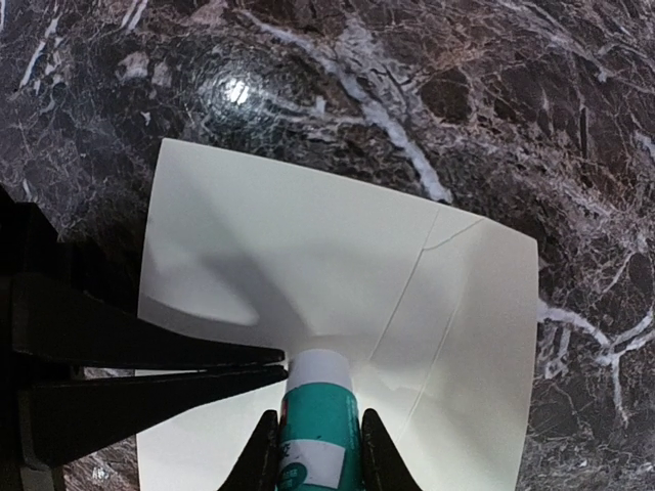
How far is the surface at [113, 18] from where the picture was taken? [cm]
About 10.5 cm
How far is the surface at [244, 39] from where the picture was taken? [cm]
About 10.0 cm
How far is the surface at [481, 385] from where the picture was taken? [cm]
About 10.9 cm
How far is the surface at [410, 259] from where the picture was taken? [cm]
About 10.5 cm
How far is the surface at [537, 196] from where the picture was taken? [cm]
About 9.5 cm
